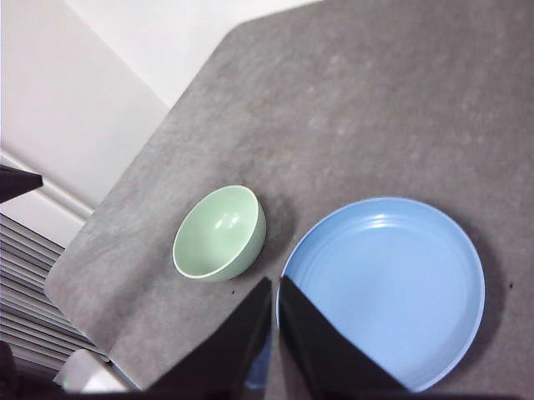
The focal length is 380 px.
Q1. camera to the blue plate distance pls
1: 88 centimetres
2: 38 centimetres
3: 58 centimetres
A1. 2

Q2. How far is the green bowl from where the picture was taken?
1: 84 centimetres
2: 130 centimetres
3: 54 centimetres
4: 202 centimetres
A2. 3

Q3. Width across the green bowl, please.
1: 6 centimetres
2: 27 centimetres
3: 3 centimetres
4: 13 centimetres
A3. 4

